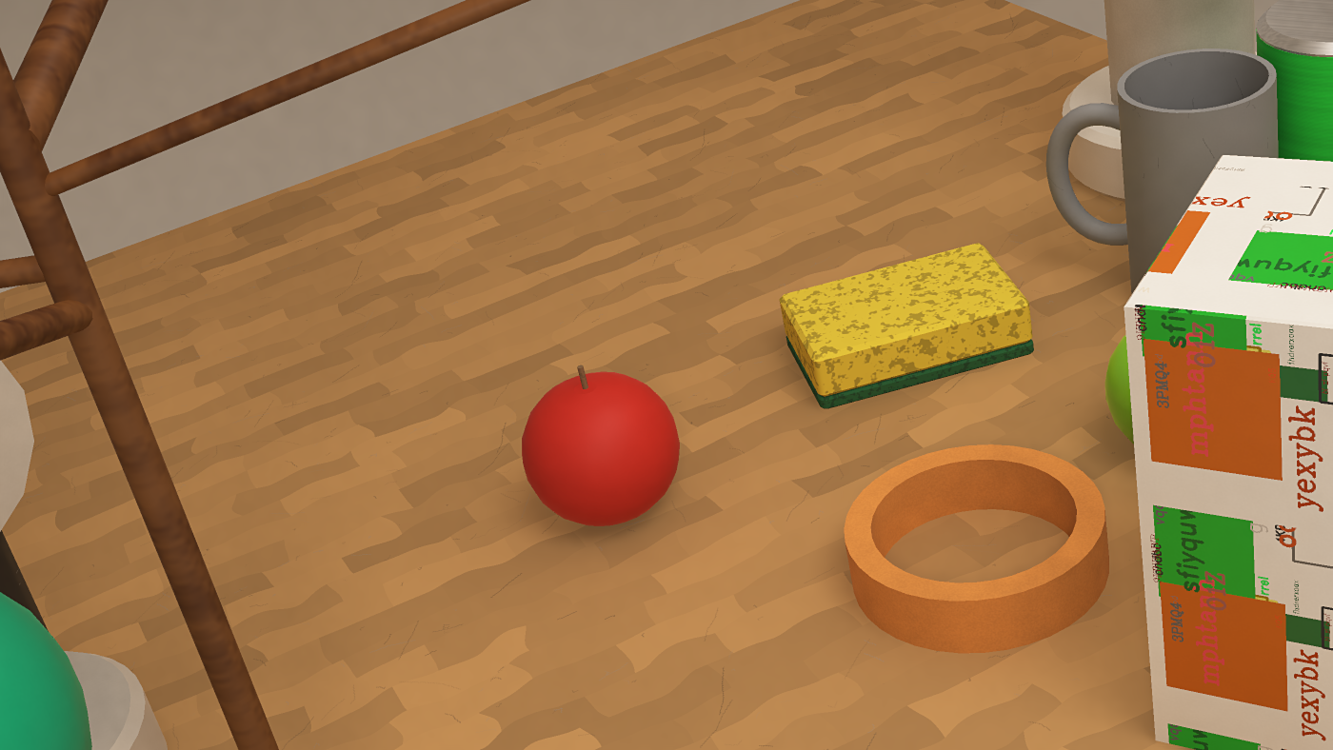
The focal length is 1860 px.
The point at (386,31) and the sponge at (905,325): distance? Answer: 122.0 inches.
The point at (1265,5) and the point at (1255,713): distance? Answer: 105.7 inches.
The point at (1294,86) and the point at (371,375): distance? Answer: 17.8 inches.
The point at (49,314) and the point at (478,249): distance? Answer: 24.4 inches.
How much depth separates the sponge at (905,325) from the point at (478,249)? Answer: 8.2 inches.
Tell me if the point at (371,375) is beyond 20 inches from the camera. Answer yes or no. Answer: Yes.
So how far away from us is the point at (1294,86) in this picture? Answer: 31.4 inches.
